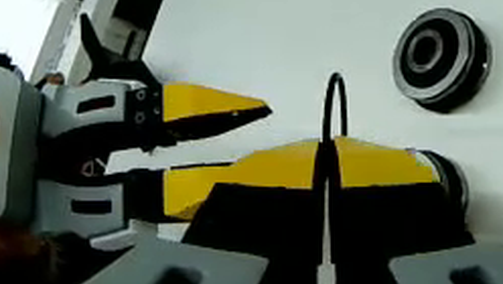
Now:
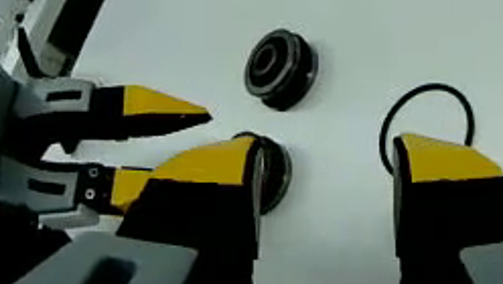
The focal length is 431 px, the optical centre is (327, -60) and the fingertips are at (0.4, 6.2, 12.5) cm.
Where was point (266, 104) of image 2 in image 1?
[425, 106]
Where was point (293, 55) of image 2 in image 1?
[467, 44]
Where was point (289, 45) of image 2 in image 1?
[458, 31]
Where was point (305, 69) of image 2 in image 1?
[480, 60]
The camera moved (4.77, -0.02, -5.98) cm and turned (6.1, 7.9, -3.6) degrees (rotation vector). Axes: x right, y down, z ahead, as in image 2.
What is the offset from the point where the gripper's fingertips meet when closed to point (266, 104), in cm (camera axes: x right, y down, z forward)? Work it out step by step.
Match in image 1: (425, 106)
Lens distortion: too large to triangulate
Depth by eye ≈ 22.7 cm
Right of the camera ≈ -3.4 cm
Down from the camera ≈ 9.2 cm
Offset = (right, down, depth) - fingertips = (-3.4, 9.2, 22.7) - (0.4, 6.2, 12.5) = (-3.8, 3.0, 10.2) cm
Between the fingers? no
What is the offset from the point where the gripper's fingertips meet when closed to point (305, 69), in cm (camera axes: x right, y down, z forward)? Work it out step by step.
Match in image 1: (480, 60)
Lens distortion: too large to triangulate
Depth by eye ≈ 22.1 cm
Right of the camera ≈ -1.2 cm
Down from the camera ≈ 6.9 cm
Offset = (right, down, depth) - fingertips = (-1.2, 6.9, 22.1) - (0.4, 6.2, 12.5) = (-1.6, 0.7, 9.6) cm
Between the fingers? no
